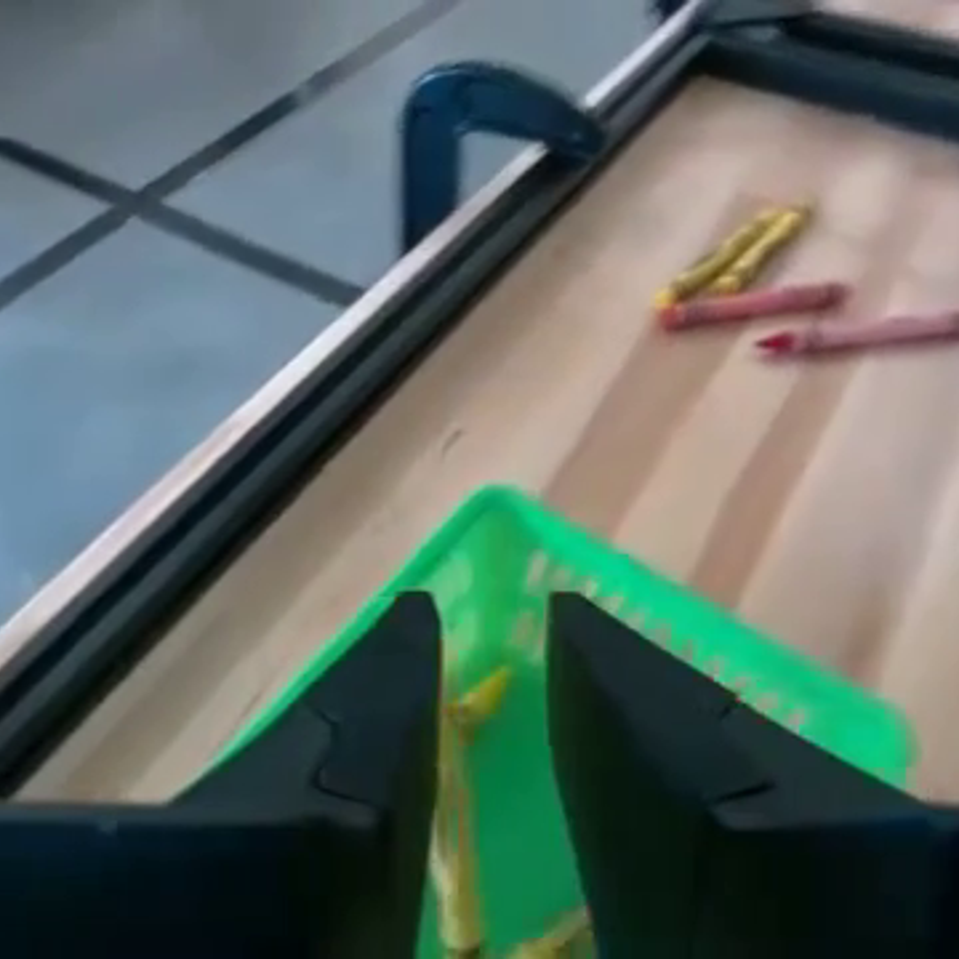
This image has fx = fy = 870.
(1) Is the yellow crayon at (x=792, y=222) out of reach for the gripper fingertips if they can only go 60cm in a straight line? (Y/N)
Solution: N
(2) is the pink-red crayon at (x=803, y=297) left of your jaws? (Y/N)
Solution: N
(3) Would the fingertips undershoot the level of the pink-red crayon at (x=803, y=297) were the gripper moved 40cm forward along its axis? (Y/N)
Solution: N
